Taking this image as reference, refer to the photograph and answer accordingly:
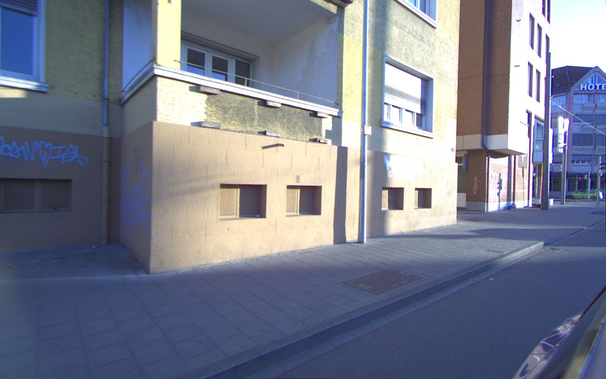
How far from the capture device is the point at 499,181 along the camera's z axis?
1797cm

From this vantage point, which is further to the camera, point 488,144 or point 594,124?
point 594,124

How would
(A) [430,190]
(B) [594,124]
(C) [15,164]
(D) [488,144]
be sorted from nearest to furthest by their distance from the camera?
(C) [15,164], (A) [430,190], (D) [488,144], (B) [594,124]

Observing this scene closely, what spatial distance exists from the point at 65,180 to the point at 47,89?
165 centimetres

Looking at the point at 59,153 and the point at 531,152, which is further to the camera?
the point at 531,152

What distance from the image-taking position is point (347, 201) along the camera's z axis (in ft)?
23.9

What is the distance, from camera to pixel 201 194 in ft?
16.5

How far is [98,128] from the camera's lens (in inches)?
249

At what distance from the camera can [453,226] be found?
10032 mm

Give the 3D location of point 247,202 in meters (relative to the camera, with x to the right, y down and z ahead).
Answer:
(-0.95, 0.30, 5.85)

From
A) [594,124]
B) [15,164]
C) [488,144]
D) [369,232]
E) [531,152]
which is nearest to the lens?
[15,164]

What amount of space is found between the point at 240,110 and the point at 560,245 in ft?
27.9

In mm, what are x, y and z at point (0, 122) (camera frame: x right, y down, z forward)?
(-5135, -1050, 5387)

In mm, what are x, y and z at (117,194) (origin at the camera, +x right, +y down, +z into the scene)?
(-3760, 160, 6479)

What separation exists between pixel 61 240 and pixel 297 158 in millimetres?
4707

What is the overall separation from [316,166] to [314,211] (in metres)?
0.98

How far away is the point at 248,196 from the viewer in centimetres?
584

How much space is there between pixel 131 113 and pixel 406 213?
7240mm

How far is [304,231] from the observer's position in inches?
254

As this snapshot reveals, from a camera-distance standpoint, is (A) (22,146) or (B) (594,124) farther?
(B) (594,124)

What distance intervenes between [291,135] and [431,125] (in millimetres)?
5736

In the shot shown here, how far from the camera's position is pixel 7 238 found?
17.9ft

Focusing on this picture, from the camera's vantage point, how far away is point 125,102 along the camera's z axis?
635cm
